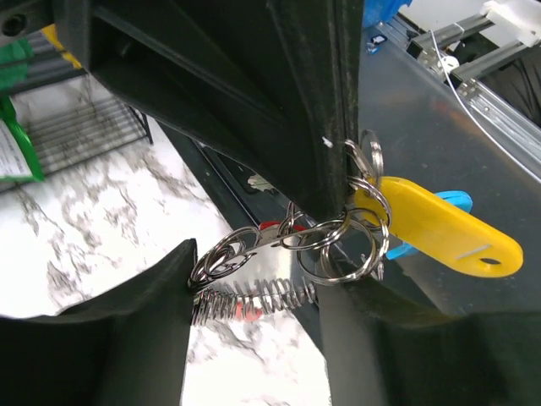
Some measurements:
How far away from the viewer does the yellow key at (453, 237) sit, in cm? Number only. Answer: 9
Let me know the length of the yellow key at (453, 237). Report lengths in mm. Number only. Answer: 41
